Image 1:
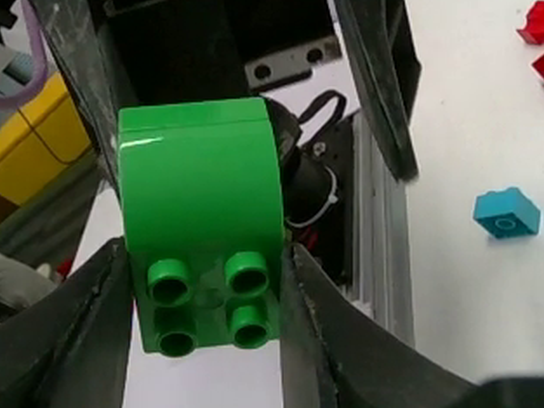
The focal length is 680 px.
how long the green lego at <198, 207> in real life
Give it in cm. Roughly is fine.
5
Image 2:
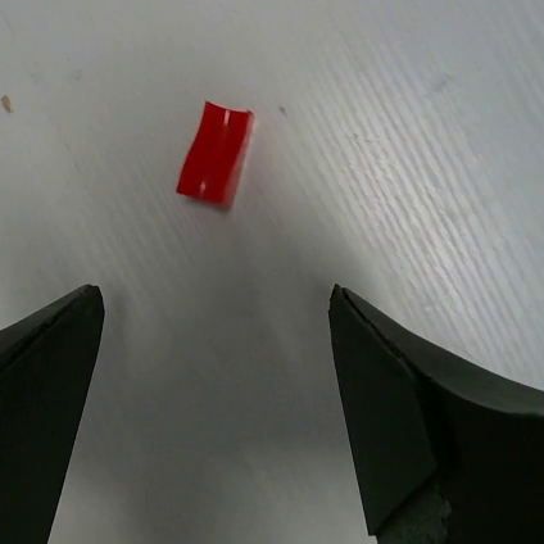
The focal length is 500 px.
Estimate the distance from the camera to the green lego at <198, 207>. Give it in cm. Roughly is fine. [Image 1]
14
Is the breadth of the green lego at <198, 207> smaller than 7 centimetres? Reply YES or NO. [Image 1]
YES
